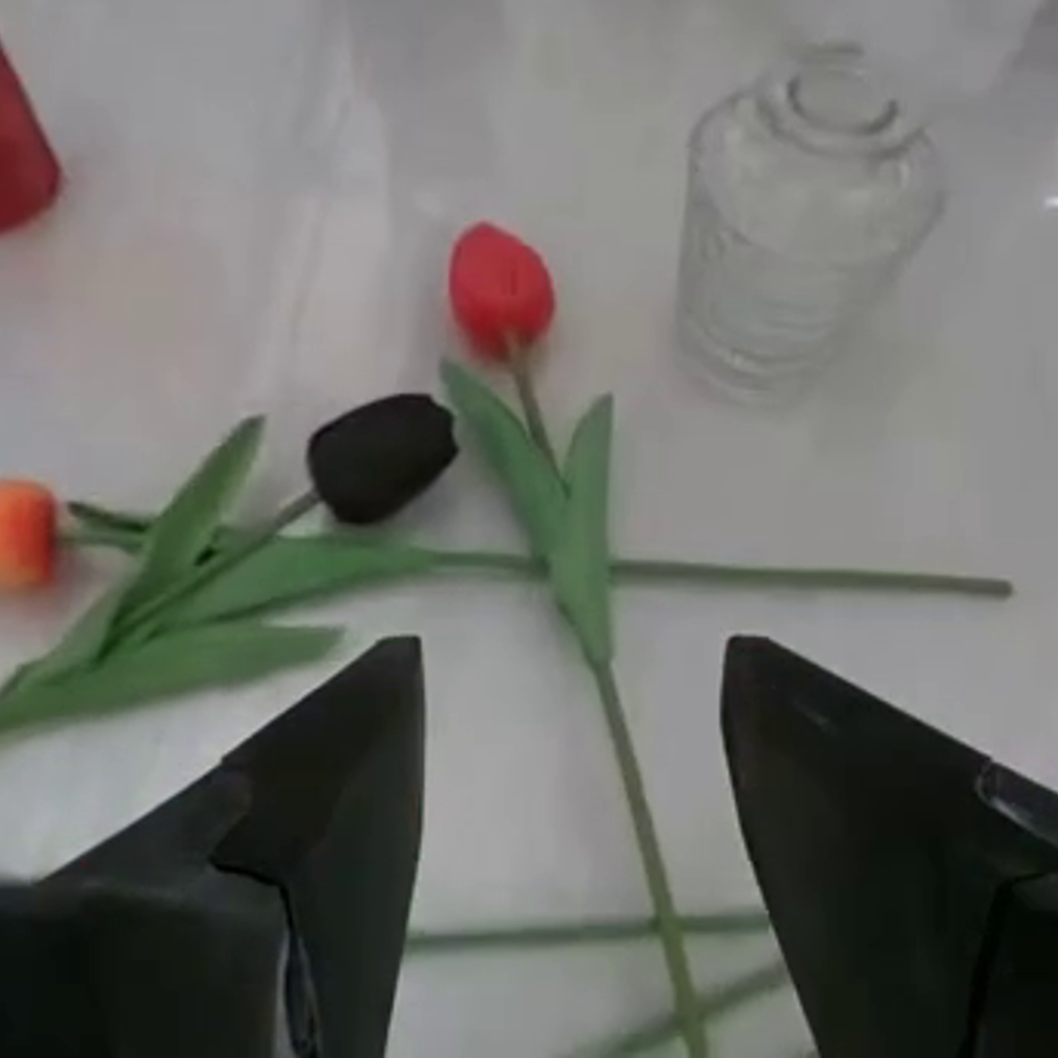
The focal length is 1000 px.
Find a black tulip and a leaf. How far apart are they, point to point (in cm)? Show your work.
Black tulip: pixel (382, 447), depth ~ 28.4 cm
Leaf: pixel (232, 653), depth ~ 27.3 cm
Offset across the image ~ 7.0 cm
Depth offset = 28.4 - 27.3 = 1.1 cm
Straight-line distance = sqrt(offset across the image**2 + depth offset**2) = sqrt(7.0**2 + 1.1**2) = 7.1 cm
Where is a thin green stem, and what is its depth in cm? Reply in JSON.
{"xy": [579, 933], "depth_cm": 25.1}
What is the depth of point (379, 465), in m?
0.282
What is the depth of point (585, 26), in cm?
42.6
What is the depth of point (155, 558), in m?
0.282
